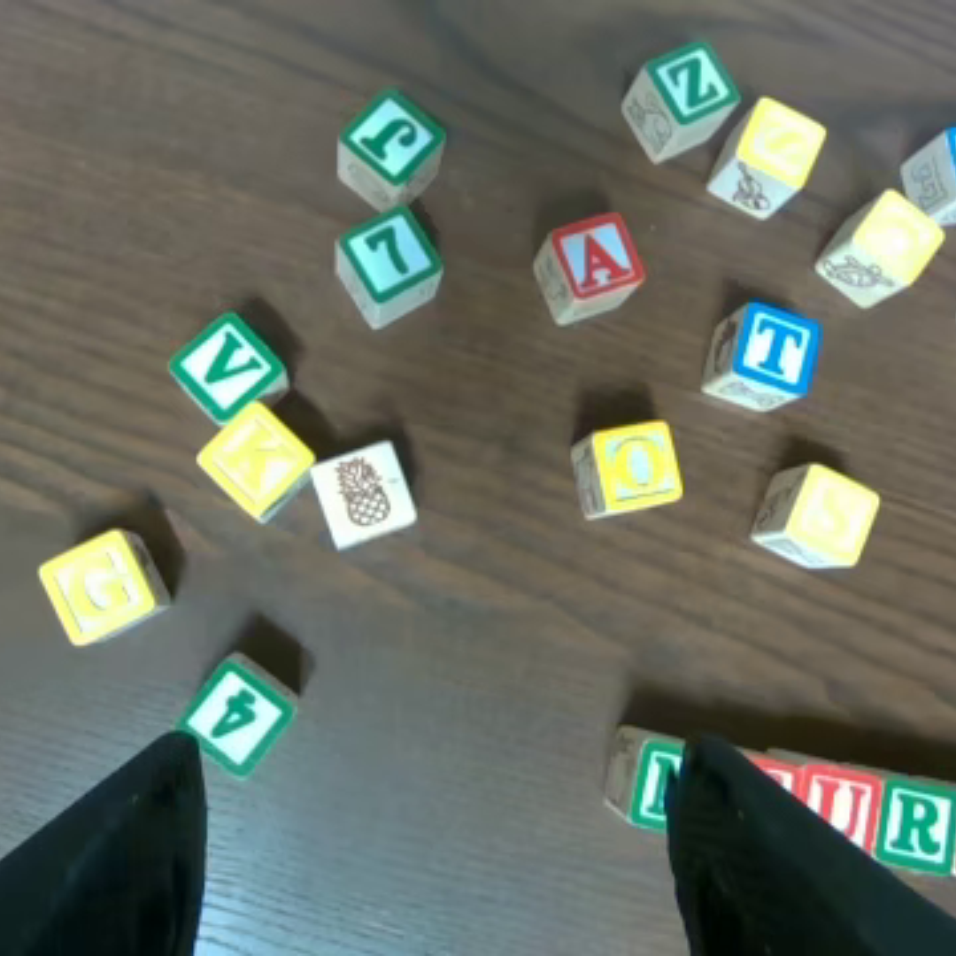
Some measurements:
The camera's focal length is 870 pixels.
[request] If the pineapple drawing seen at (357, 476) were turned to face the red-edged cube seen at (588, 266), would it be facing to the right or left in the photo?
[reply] right
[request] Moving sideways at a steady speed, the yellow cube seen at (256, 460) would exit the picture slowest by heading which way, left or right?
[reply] right
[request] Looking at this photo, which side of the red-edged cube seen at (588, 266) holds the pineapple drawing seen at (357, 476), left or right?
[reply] left
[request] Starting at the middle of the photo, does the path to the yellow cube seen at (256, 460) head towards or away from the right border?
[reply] away from
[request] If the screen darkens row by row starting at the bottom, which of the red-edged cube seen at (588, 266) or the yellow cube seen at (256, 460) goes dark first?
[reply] the yellow cube
